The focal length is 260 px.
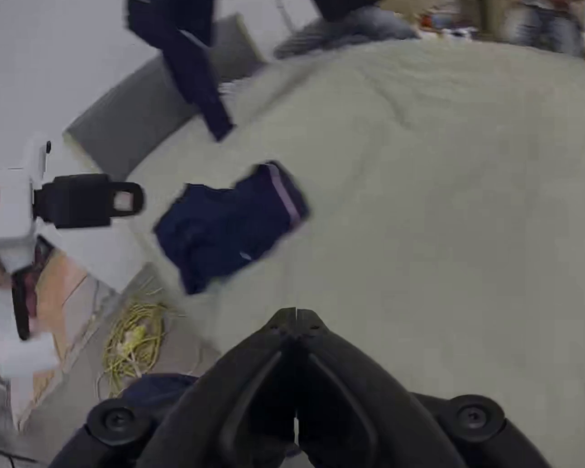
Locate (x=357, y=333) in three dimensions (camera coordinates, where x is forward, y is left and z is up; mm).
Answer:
(279, -74, -116)

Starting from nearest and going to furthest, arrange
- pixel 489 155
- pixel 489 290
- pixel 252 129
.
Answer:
pixel 489 290 < pixel 489 155 < pixel 252 129

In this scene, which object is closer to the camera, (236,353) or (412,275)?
(236,353)

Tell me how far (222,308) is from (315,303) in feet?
0.488

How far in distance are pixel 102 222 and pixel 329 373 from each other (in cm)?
26.6

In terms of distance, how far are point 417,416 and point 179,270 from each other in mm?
452

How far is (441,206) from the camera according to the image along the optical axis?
0.324 m

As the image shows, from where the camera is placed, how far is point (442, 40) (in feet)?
2.230

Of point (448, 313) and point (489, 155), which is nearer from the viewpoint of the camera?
point (448, 313)

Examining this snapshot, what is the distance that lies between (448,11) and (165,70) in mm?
1755

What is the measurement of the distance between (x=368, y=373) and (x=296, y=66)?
126.7cm

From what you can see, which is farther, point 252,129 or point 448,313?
point 252,129

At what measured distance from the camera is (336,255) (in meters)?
0.354

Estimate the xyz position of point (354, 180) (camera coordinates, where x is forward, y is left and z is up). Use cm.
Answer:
(42.7, -10.6, 9.1)

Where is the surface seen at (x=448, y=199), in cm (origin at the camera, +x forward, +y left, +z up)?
(32.5, -22.3, 4.4)

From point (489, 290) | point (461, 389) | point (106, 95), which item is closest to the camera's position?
point (461, 389)

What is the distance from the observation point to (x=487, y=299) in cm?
23.1

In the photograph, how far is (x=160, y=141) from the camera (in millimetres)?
1130

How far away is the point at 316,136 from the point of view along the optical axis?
0.562m

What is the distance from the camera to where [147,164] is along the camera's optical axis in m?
1.017

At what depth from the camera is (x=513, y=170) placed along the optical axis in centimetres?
29.4

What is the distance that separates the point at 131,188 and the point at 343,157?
0.373 metres

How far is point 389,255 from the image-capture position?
12.59 inches
